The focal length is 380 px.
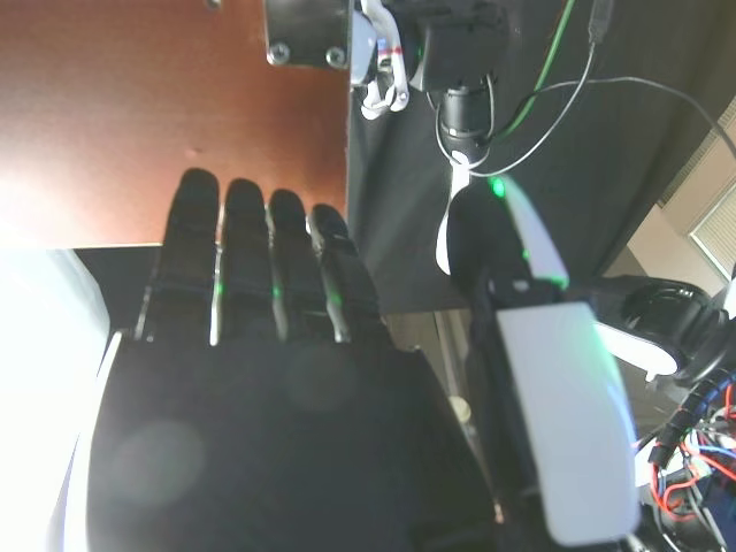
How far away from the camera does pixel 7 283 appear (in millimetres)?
419

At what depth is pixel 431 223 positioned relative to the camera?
3.141 ft

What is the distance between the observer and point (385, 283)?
109.2 cm
